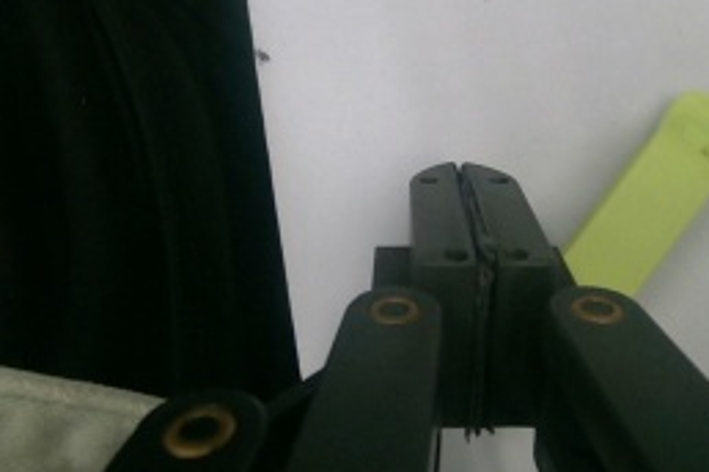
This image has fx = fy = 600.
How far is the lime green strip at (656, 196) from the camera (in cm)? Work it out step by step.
True size ≈ 1.4 cm
Edge pixels: (623, 172), (691, 222)
Size in pixels = √((691 - 623)² + (222 - 172)²) = 84 px
Depth = focal length × true size / size in pixels = 600 × 1.4 / 84 = 10.0 cm
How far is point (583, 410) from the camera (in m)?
0.061
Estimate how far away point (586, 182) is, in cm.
11.2
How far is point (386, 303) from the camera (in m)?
0.071
